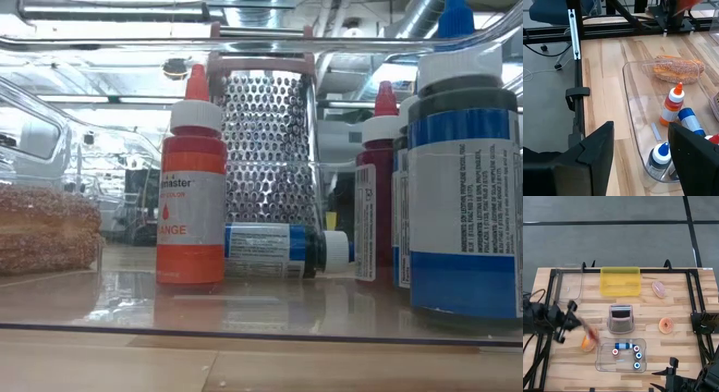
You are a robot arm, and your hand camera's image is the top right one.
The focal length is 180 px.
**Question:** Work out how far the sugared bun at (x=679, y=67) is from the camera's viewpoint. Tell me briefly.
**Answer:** Maybe 18.0 in.

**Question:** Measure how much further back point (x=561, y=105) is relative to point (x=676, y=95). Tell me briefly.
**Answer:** 47.5 in farther.

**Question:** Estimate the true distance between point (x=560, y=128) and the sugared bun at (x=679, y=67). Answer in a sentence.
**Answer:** The distance is about 46.0 in.

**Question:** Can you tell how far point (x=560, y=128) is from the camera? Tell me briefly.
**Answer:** Roughly 54.8 in.

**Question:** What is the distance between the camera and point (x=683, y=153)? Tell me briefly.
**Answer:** Approximately 3.2 in.

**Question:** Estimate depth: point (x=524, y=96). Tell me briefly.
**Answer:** 63.2 in.

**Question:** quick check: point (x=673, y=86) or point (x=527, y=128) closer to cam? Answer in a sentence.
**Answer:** Point (x=673, y=86) is in front.

